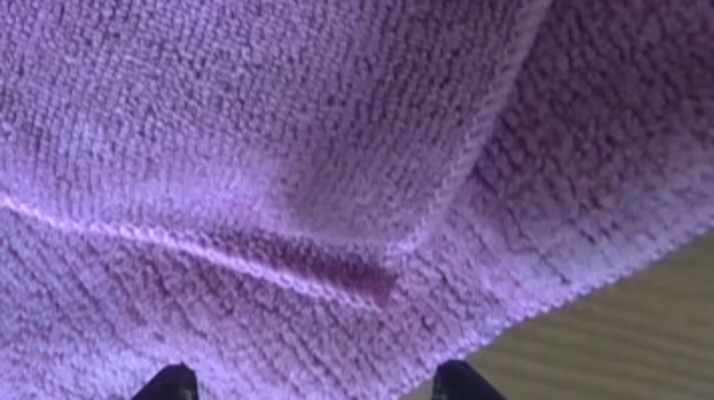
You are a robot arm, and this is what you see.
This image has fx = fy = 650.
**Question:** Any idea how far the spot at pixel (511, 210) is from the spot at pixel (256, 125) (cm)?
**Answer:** 4.7cm.

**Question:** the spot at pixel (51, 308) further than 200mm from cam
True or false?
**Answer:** False.

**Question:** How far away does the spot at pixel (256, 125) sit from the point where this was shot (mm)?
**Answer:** 110mm.

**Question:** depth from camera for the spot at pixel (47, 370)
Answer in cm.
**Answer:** 14.3cm.

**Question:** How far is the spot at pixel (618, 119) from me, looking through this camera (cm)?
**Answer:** 11.0cm.

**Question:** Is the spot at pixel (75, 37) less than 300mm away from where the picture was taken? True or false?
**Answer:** True.

